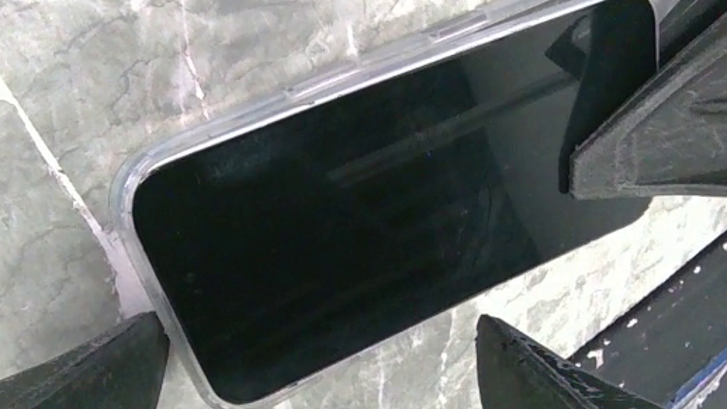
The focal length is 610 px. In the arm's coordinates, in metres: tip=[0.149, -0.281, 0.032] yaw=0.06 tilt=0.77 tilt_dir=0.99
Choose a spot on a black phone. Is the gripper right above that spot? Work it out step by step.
Black phone: pixel (331, 224)
Where the gripper would land: (303, 314)
Error right in the picture: about 0.007 m
Error up in the picture: about 0.024 m
Picture right, in the arm's axes = (cos(yaw), sin(yaw)) = (cos(0.06), sin(0.06)) = (0.998, 0.060)
Picture up, in the arm's axes = (-sin(yaw), cos(yaw)) = (-0.060, 0.998)
Move = error right * picture right + error up * picture up = 0.007 * (0.998, 0.060) + 0.024 * (-0.060, 0.998) = (0.006, 0.024) m
Target = tip + move = (0.149, -0.281) + (0.006, 0.024) = (0.155, -0.257) m
Length of the move = sqrt(0.006^2 + 0.024^2) = 0.025 m
Lined up (within 0.02 m)? 0.025 >= 0.02, so no
